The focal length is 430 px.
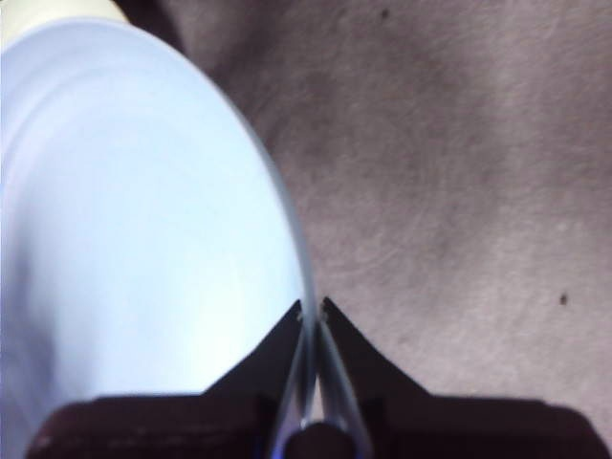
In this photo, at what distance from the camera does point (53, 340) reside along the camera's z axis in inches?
7.38

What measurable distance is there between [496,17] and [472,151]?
0.213 ft

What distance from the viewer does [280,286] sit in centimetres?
14.1

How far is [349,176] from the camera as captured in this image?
243 mm

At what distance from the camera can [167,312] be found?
0.164 metres

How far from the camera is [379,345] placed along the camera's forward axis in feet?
0.787

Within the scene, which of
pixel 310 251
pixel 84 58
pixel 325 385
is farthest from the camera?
pixel 310 251

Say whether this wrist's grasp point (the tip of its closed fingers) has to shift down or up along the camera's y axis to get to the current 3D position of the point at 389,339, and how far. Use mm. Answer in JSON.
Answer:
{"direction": "down", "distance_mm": 36}

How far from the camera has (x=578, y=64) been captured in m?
0.198

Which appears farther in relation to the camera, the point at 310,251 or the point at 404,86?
the point at 310,251

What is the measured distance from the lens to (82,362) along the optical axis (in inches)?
7.13

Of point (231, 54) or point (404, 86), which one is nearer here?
point (404, 86)

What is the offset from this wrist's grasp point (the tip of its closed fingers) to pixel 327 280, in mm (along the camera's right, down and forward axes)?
(8, 5, 117)

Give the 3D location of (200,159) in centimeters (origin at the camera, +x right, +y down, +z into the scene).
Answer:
(-4.0, -2.4, 15.1)

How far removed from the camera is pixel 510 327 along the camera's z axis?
0.212 m

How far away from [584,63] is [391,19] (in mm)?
96

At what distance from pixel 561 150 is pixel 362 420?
0.182 meters

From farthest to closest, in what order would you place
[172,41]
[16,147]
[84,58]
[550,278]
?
[172,41]
[550,278]
[16,147]
[84,58]

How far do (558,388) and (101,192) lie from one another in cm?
22.3

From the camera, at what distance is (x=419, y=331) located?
23.0 cm

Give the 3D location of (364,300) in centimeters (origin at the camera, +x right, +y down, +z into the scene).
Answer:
(2.9, 4.1, 24.2)

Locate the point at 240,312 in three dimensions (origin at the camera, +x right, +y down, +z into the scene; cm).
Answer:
(-2.5, 2.9, 15.0)

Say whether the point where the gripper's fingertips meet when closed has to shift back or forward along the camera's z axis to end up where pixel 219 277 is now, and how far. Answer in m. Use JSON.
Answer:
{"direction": "forward", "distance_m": 0.020}

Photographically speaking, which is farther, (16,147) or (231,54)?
(231,54)

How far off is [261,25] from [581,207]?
7.94 inches

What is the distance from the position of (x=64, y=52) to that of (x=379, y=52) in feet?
0.495

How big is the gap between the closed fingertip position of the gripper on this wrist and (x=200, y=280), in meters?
0.048
